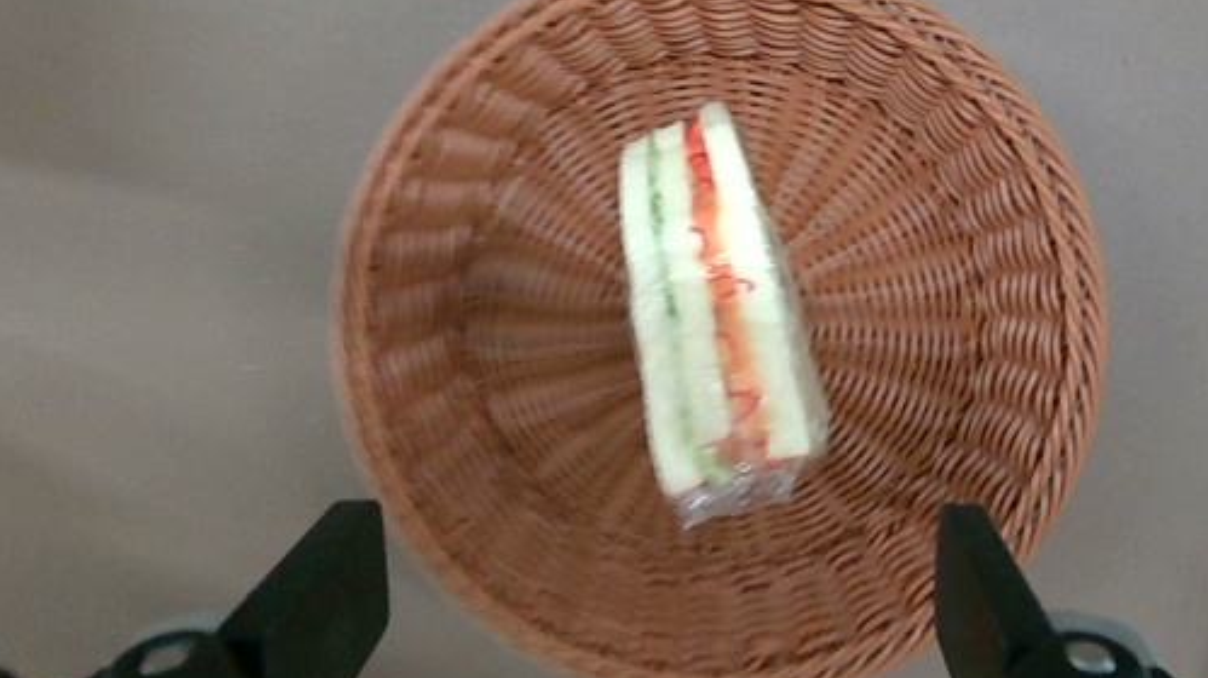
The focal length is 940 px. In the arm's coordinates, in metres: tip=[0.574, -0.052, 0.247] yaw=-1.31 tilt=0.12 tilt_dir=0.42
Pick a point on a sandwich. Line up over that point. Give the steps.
Sandwich: at (717, 325)
Spot straight below the gripper: (704, 365)
Offset right in the image ≈ 0.004 m
Offset up in the image ≈ 0.010 m
Image right, in the arm's axes = (cos(yaw), sin(yaw)) = (cos(-1.31), sin(-1.31)) = (0.258, -0.966)
Image up, in the arm's axes = (-sin(yaw), cos(yaw)) = (0.966, 0.258)
Move = offset right * image right + offset up * image up = 0.004 * (0.258, -0.966) + 0.010 * (0.966, 0.258) = (0.011, -0.001) m
Goal = tip + move = (0.574, -0.052) + (0.011, -0.001) = (0.585, -0.053) m
Distance to move = sqrt(0.011^2 + (-0.001)^2) = 0.011 m
Lined up before moving (within 0.02 m)? 0.011 < 0.02, so yes
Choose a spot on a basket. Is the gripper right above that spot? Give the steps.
Basket: at (492, 352)
Spot straight below the gripper: (704, 365)
Offset right in the image ≈ -0.095 m
Offset up in the image ≈ -0.015 m
Image right, in the arm's axes = (cos(yaw), sin(yaw)) = (cos(-1.31), sin(-1.31)) = (0.258, -0.966)
Image up, in the arm's axes = (-sin(yaw), cos(yaw)) = (0.966, 0.258)
Move = offset right * image right + offset up * image up = -0.095 * (0.258, -0.966) + (-0.015) * (0.966, 0.258) = (-0.039, 0.088) m
Goal = tip + move = (0.574, -0.052) + (-0.039, 0.088) = (0.535, 0.036) m
Distance to move = sqrt((-0.039)^2 + 0.088^2) = 0.096 m
Lined up (within 0.02 m)? 0.096 >= 0.02, so no
